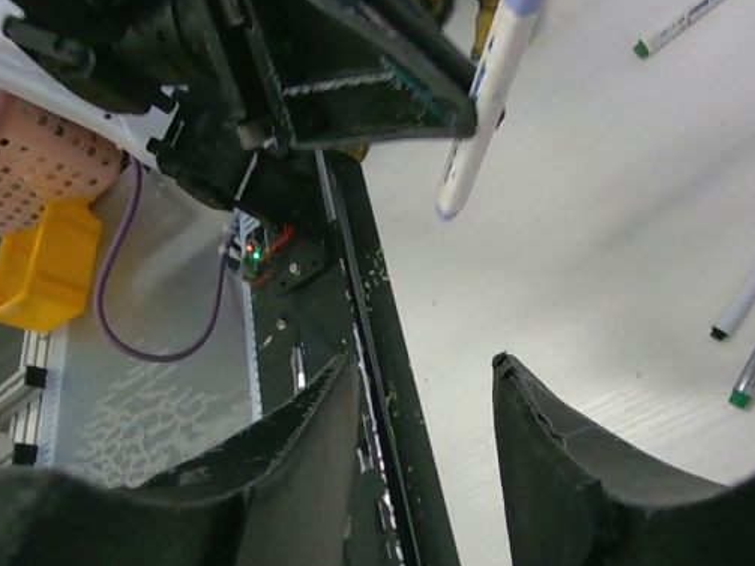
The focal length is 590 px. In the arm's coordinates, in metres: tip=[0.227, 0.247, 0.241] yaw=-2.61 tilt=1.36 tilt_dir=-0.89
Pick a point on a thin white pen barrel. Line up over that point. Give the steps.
Thin white pen barrel: at (511, 32)
Where the gripper would land: (652, 470)
Offset right in the image ≈ 0.029 m (as if seen from straight overhead; perspective puts the point's pixel left of the landing spot)
Offset up in the image ≈ 0.101 m
Image right, in the arm's axes = (cos(yaw), sin(yaw)) = (cos(-2.61), sin(-2.61)) = (-0.862, -0.507)
Image up, in the arm's axes = (-sin(yaw), cos(yaw)) = (0.507, -0.862)
Move = offset right × image right + offset up × image up = 0.029 × (-0.862, -0.507) + 0.101 × (0.507, -0.862) = (0.026, -0.102) m
New position = tip + move = (0.227, 0.247) + (0.026, -0.102) = (0.253, 0.145) m
Length of the move = √(0.026² + (-0.102)²) = 0.105 m
Lined up to begin with (within 0.02 m)? 0.105 ≥ 0.02, so no
